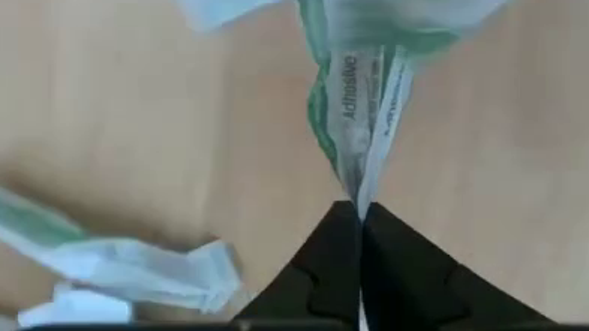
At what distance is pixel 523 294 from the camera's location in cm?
14.2

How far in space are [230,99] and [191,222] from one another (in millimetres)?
40

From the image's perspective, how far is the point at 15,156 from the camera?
0.140 metres

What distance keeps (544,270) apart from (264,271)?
8.1cm

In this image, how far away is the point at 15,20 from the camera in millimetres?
123

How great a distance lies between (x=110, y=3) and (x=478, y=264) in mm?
122

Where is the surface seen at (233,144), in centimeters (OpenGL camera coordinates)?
(-1.6, 0.6, -13.1)

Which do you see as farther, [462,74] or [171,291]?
[171,291]

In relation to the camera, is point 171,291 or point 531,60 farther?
point 171,291

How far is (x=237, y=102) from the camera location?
12.6cm

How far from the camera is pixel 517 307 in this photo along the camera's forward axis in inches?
2.43

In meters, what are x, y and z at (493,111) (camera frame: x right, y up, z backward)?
(0.050, 0.014, -0.120)

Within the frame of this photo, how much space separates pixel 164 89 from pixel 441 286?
88 mm

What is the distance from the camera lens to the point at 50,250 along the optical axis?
0.458 ft

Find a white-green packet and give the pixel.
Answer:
[354, 122]

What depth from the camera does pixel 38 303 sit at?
0.531ft

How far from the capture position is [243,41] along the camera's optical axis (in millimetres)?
119
